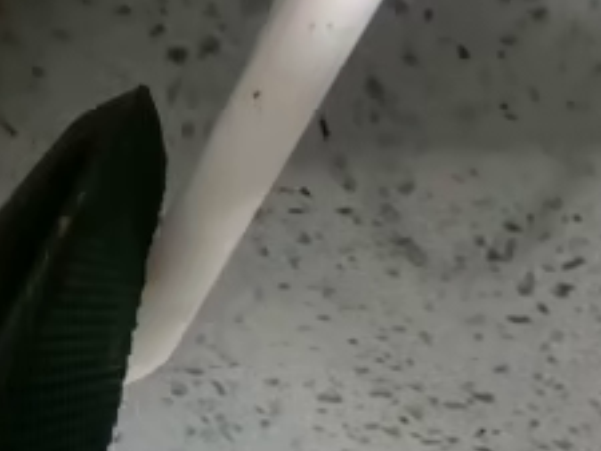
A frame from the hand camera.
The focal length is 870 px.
Say which is nearer to the lens: the spot at pixel (442, 137) or the spot at pixel (108, 425). Answer: I'd say the spot at pixel (108, 425).
How far from the spot at pixel (588, 33) is the spot at pixel (292, 385)? No need to be exact. Answer: I'd say 9 cm.
Estimate depth: the spot at pixel (460, 17). No need to be exact. Answer: The spot at pixel (460, 17) sits about 13 cm away.
the spot at pixel (588, 33) or the spot at pixel (407, 308) nearer to camera Answer: The spot at pixel (588, 33).
Estimate the distance between the camera and the spot at pixel (375, 417). No need to be exact. Answer: Somewhere near 18 cm.
what is distance of the spot at pixel (292, 385) to the camera
No need to be exact. Answer: Close to 18 cm.
